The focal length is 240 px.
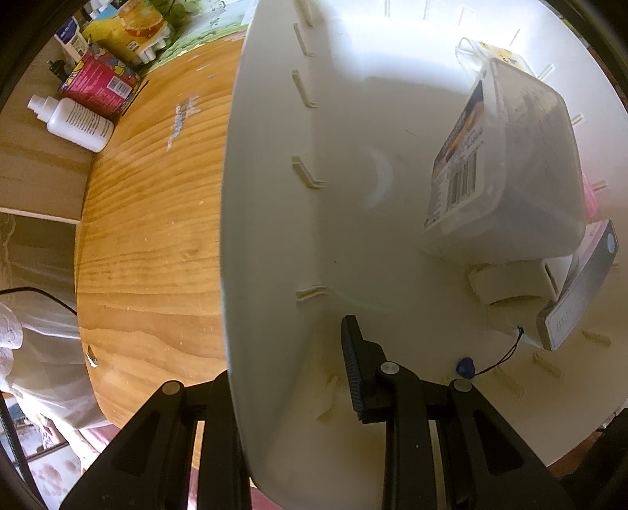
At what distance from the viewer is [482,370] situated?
0.371 feet

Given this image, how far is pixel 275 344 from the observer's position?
77mm

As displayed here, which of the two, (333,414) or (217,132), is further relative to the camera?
(217,132)

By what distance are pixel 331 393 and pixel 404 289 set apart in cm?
7.2

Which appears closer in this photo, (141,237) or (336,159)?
(336,159)

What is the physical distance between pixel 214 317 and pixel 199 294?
0.019 meters

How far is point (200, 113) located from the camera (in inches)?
6.08

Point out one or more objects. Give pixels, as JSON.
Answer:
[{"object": "white plastic bottle", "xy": [74, 121]}, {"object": "yellow carton", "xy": [133, 24]}, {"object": "pink-red packet", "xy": [100, 80]}]

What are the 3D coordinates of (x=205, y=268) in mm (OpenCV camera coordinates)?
(-72, 4, 147)

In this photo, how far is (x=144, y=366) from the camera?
15.7 cm

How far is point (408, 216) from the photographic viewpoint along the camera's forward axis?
0.127 meters

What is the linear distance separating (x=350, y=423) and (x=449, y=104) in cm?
22.2

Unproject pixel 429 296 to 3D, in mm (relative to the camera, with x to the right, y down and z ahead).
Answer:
(64, 19, 123)

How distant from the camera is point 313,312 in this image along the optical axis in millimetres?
117

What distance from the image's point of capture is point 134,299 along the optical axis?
0.159m

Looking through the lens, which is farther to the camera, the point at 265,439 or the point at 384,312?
the point at 384,312

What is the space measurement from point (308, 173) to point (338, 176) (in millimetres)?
22

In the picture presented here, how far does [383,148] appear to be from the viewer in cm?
13.0
